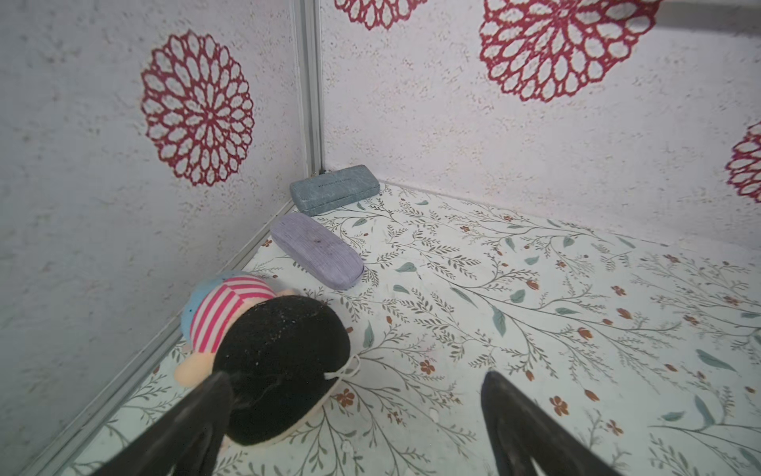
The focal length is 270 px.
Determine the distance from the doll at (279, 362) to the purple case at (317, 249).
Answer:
7.3 inches.
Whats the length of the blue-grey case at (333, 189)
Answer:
6.3 inches.
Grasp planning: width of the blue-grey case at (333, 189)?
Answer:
2.8 inches.
